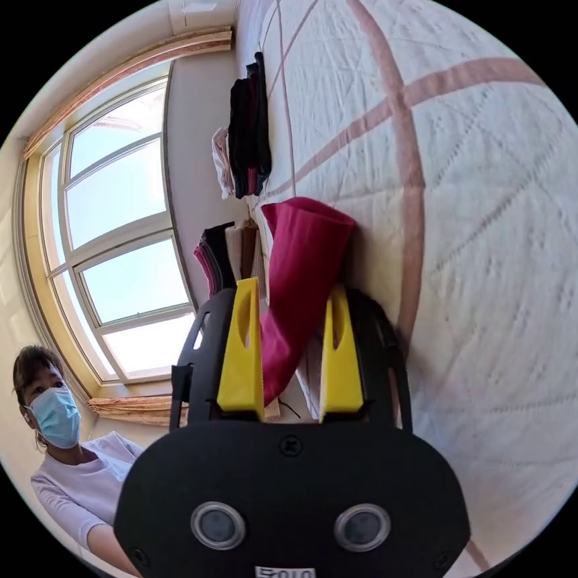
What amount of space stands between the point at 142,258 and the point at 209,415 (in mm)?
1888

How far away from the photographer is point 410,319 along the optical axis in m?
0.093

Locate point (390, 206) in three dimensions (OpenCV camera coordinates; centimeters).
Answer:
(5.7, -4.8, 9.3)

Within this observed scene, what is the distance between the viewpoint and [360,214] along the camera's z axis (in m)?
0.121

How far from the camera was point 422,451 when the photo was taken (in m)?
0.034

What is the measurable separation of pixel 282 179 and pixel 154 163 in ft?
5.217

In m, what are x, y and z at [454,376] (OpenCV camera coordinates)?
(0.082, 0.041, 0.063)

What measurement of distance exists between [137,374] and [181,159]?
237.8 cm

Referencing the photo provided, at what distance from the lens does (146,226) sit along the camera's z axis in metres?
1.286

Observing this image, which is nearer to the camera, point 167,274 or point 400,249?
point 400,249

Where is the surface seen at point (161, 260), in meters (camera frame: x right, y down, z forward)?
(-1.142, -0.271, 1.442)

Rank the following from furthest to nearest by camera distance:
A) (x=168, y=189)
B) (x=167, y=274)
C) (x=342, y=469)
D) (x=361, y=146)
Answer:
(x=167, y=274)
(x=168, y=189)
(x=361, y=146)
(x=342, y=469)

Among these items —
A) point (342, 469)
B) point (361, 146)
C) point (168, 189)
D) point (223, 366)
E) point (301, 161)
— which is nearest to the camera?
point (342, 469)

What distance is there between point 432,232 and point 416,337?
0.191 feet

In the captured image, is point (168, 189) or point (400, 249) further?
point (168, 189)

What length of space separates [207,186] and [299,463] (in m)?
1.438

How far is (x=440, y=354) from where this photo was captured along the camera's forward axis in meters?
0.073

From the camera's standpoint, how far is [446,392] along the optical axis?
0.220 feet

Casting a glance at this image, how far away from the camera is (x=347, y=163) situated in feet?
0.396

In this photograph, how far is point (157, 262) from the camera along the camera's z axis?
4.714 ft

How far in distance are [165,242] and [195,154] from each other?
76.6 cm

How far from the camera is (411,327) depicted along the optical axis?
93mm

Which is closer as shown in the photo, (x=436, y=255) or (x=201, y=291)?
(x=436, y=255)
